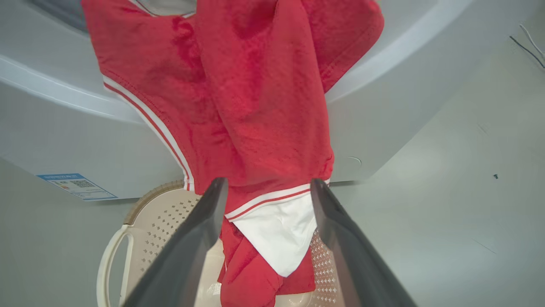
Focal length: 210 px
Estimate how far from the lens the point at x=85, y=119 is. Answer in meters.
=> 0.222m
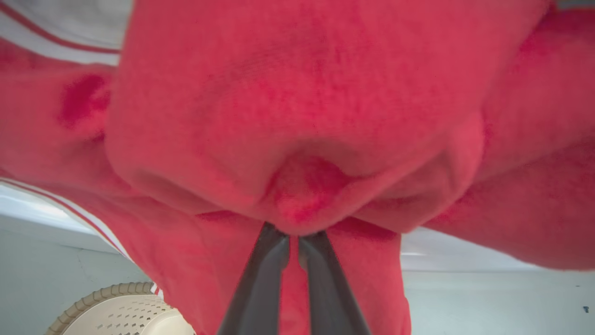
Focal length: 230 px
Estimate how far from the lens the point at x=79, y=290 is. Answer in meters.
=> 0.252m
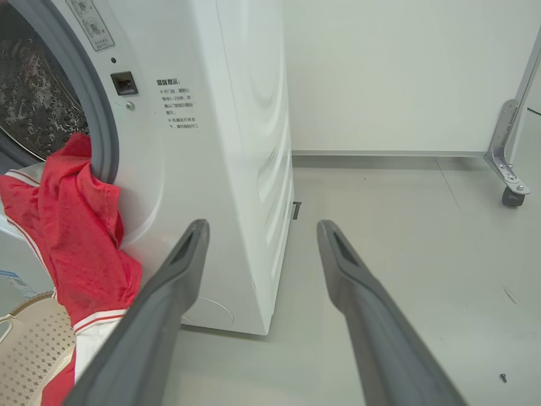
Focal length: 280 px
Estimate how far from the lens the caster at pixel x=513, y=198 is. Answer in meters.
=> 0.758m
